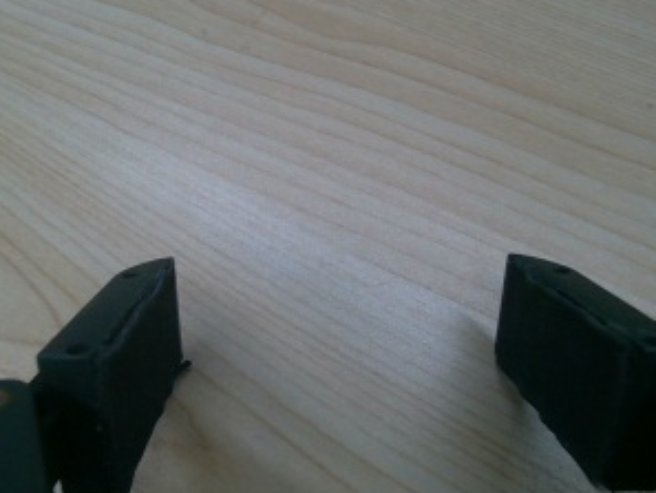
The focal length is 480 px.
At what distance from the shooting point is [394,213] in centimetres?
12.8

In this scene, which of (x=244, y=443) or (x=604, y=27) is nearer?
(x=244, y=443)

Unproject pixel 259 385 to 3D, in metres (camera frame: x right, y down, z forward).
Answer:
(-0.015, 0.030, 0.103)

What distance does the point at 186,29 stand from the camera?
161mm

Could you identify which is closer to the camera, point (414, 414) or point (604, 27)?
point (414, 414)

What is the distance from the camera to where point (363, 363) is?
10.7cm

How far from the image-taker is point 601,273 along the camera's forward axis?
0.123m

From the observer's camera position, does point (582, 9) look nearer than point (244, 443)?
No

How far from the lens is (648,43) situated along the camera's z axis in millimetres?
168

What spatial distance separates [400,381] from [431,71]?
0.330 ft

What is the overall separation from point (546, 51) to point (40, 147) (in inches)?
6.35

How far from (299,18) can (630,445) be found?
15.4 centimetres

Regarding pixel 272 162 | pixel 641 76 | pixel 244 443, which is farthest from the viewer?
pixel 641 76

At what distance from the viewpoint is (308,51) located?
15.8 cm

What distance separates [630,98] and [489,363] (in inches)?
4.04

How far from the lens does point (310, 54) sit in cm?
15.7

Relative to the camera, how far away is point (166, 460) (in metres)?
0.094

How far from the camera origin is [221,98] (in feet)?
0.477

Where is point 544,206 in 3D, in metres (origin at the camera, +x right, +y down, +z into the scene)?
(0.057, -0.011, 0.131)

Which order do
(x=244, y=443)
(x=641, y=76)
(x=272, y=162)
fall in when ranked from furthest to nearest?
(x=641, y=76)
(x=272, y=162)
(x=244, y=443)

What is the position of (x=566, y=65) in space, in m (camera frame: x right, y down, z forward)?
(0.077, -0.059, 0.160)

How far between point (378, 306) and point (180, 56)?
10.5cm

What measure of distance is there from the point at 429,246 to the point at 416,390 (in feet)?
0.120
